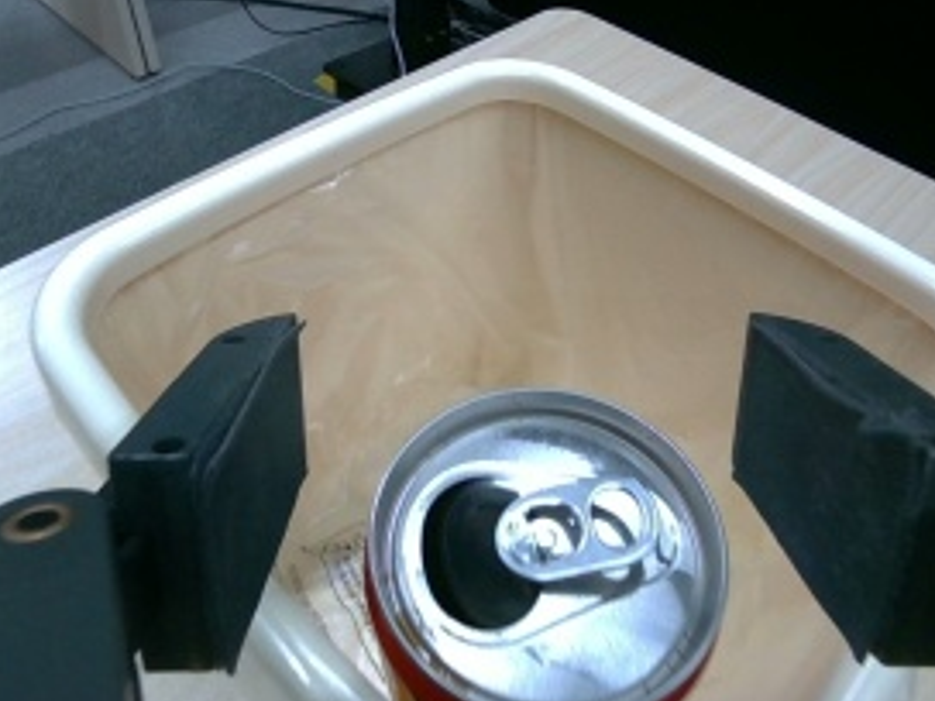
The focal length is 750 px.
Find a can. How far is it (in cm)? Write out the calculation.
Position in the image: (544, 530)
Opposite edges: (366, 556), (727, 556)
Apparent size = 727 - 366 = 361 px
Real size ≈ 4.4 cm
Distance from the camera = focal length × real size / apparent size = 750 × 4.4 / 361 = 9.1 cm
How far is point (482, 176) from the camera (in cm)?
22.8
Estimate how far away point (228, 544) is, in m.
0.07
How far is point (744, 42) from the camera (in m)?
0.95
